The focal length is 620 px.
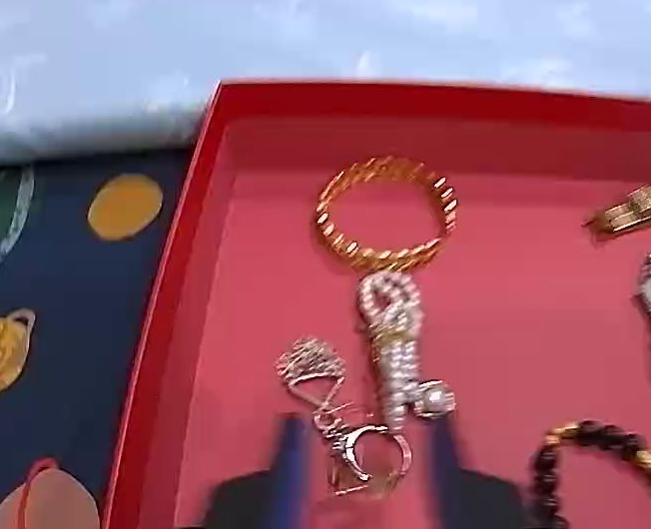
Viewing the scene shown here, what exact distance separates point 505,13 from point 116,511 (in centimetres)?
30.8

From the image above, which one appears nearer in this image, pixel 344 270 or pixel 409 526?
pixel 409 526

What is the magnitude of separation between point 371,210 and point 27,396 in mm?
156

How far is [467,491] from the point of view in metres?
0.09

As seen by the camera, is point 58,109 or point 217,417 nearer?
point 217,417

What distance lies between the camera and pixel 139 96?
0.26m

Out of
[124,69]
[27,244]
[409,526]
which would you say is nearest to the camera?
[409,526]

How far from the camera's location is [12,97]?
263 mm

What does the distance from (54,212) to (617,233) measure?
0.25m

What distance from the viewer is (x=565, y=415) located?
19.3cm

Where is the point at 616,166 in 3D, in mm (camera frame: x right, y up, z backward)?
(134, 46, -259)

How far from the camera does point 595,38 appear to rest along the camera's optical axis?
0.30 meters

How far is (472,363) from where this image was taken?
20.9 cm

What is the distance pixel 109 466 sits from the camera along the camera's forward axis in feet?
0.61

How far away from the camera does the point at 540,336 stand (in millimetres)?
215

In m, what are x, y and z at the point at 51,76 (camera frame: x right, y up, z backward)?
(-0.136, 0.092, -0.273)

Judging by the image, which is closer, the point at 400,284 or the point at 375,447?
the point at 375,447

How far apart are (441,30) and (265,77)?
0.10 metres

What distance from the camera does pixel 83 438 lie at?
19.3 cm

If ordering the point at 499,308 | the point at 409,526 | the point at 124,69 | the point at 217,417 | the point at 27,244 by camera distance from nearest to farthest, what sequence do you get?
the point at 409,526 < the point at 217,417 < the point at 499,308 < the point at 27,244 < the point at 124,69

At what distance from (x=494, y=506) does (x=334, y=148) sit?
19.6cm

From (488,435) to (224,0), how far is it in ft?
0.87

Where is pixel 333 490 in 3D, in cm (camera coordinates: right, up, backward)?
(0.2, -6.9, -17.9)
